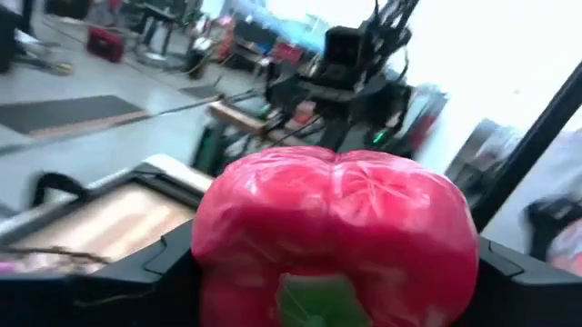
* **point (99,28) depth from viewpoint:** 4.37 meters
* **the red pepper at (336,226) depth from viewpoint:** 0.07 meters
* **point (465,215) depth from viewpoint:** 0.07 meters
